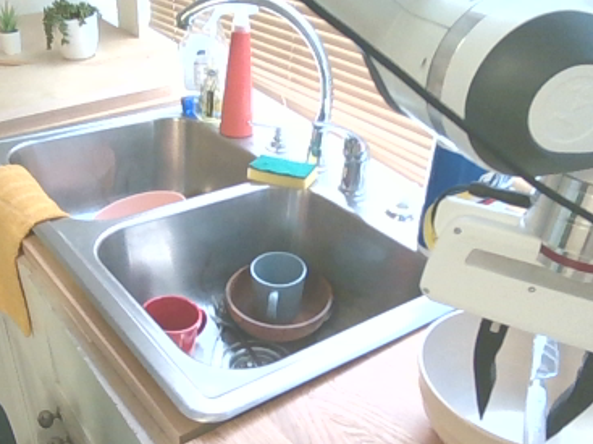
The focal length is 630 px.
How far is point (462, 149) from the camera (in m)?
0.354
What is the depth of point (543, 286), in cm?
44.2
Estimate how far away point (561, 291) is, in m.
0.437
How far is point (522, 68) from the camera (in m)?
0.309
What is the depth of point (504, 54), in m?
0.311
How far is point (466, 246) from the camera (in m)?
0.458
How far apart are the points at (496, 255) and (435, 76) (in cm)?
15.4
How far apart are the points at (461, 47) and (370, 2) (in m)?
0.086
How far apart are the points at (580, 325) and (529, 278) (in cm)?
4.7
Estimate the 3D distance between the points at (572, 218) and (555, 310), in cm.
8.0
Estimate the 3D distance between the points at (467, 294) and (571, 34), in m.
0.210
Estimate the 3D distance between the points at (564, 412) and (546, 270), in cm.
12.0
